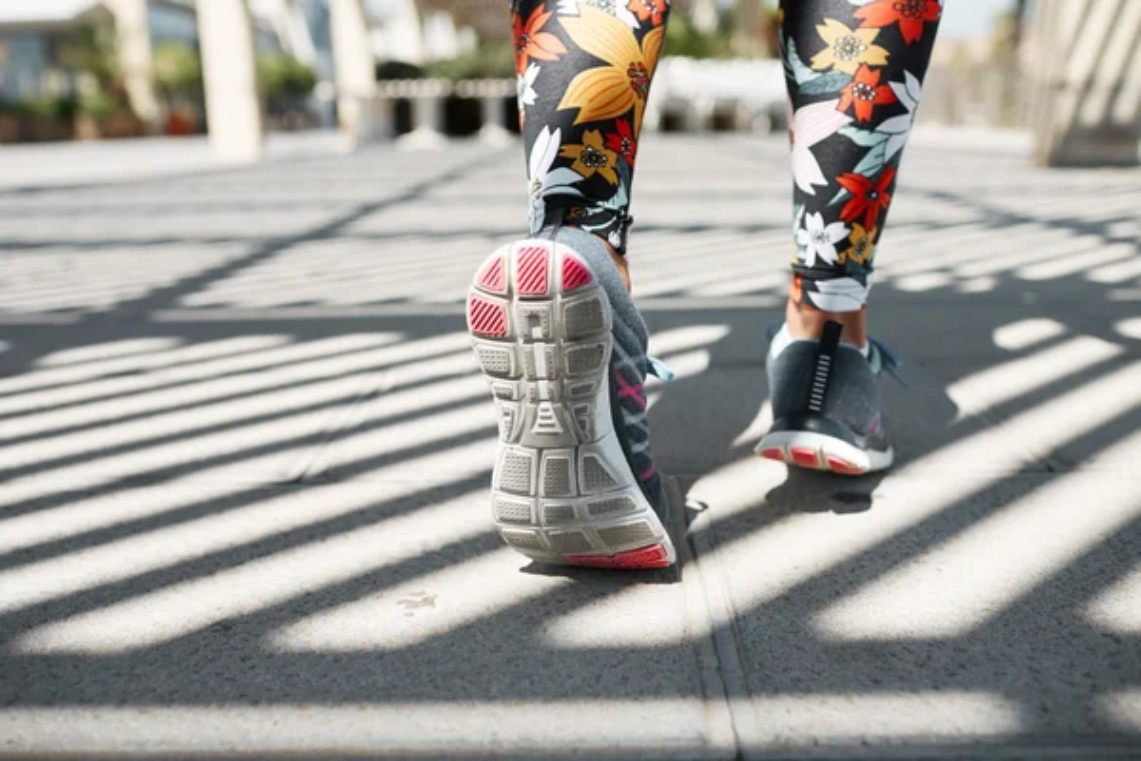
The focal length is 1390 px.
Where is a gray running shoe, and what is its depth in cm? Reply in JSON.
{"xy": [567, 404], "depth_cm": 91.6}
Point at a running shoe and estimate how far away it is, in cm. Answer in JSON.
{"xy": [828, 404], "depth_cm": 109.4}
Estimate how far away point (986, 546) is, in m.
1.01
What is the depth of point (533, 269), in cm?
88.1
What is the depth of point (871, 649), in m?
0.88
